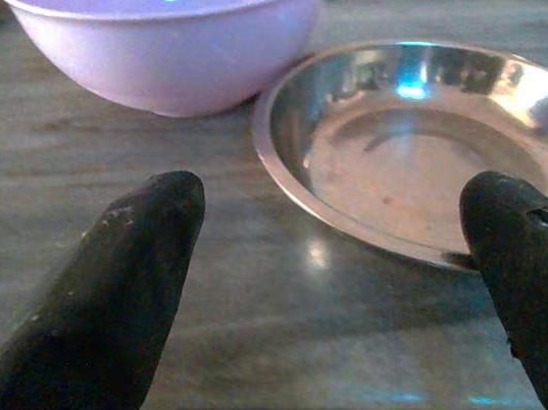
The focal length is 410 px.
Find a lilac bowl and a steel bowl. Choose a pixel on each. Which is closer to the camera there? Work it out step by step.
Lilac bowl: pixel (175, 23), depth ~ 13.4 cm
Steel bowl: pixel (374, 133), depth ~ 18.2 cm
Comparison: 13.4 < 18.2
Closer: lilac bowl
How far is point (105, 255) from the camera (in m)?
0.063
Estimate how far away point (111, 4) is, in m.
0.215
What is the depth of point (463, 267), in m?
0.102
